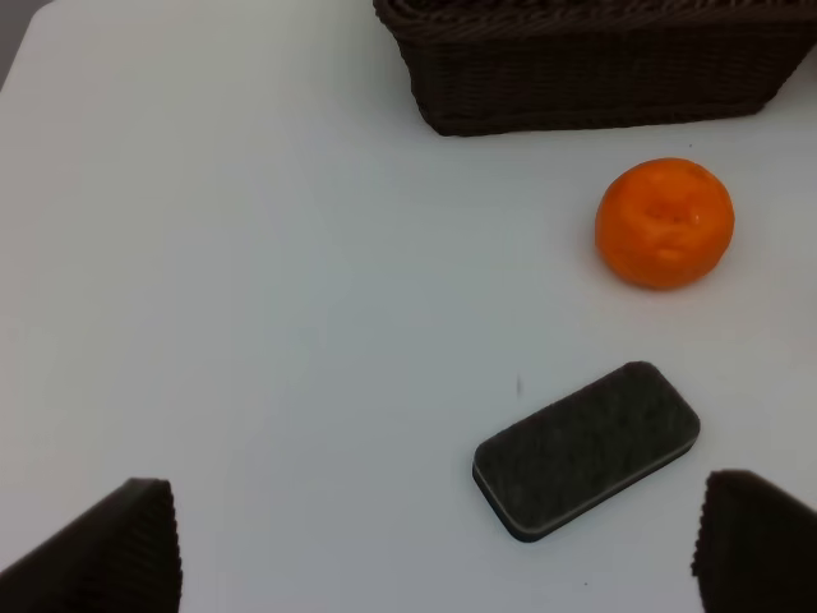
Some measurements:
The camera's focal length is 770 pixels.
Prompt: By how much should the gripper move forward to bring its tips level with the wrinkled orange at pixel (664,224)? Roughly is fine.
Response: 302 millimeters

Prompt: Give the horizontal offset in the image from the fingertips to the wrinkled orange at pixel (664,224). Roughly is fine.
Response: right 133 millimeters

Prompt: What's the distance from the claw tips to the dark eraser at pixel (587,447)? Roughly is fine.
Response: 270 millimeters

